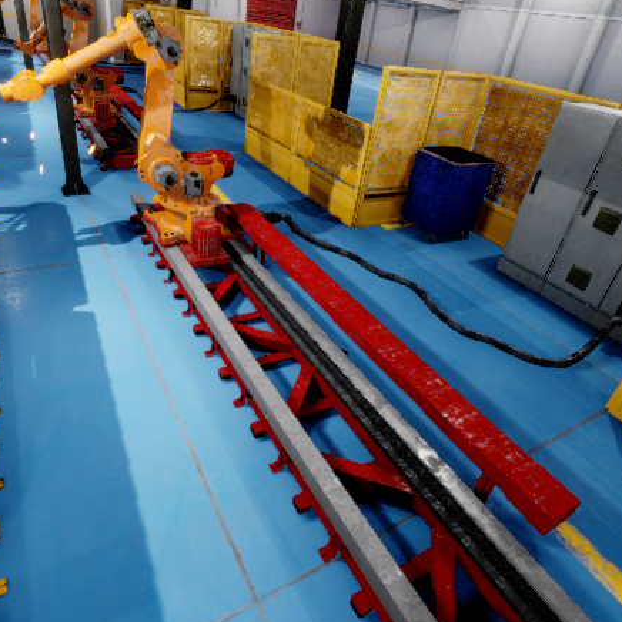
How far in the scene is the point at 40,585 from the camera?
7.96 ft

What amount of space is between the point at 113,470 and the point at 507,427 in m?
3.04

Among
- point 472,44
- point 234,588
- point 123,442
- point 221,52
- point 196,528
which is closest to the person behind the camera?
point 234,588

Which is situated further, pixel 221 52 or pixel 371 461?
pixel 221 52

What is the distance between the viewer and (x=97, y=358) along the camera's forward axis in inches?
151

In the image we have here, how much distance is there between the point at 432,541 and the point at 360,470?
58 cm

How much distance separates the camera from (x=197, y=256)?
4.72 meters

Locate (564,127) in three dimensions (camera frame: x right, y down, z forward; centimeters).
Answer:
(289, -211, 519)

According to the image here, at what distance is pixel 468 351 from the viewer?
4681 mm

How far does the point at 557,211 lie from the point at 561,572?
13.2 ft

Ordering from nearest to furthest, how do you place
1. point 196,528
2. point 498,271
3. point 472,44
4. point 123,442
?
point 196,528, point 123,442, point 498,271, point 472,44

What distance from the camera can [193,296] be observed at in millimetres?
4228

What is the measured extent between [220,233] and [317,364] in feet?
6.15

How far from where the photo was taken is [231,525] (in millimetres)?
2843

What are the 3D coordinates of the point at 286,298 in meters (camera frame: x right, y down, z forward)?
(-0.24, -0.12, 4.30)

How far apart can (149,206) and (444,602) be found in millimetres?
5036

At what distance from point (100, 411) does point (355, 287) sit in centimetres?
309

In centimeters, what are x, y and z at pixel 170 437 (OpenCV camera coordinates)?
(-101, 90, 330)

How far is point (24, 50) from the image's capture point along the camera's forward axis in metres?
7.82

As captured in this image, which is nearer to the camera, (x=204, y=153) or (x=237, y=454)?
(x=237, y=454)

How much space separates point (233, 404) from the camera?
364 cm

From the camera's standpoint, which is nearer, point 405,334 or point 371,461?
point 371,461

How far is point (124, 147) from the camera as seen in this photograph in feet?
27.6
